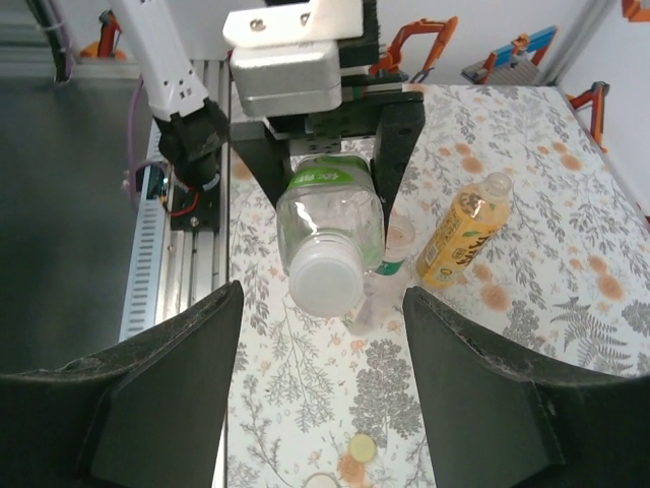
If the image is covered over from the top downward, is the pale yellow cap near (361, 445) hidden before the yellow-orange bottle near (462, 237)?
No
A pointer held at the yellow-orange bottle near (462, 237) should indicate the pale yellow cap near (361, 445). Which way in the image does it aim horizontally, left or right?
Left
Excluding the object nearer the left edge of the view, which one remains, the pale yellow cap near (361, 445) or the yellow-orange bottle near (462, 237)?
The yellow-orange bottle
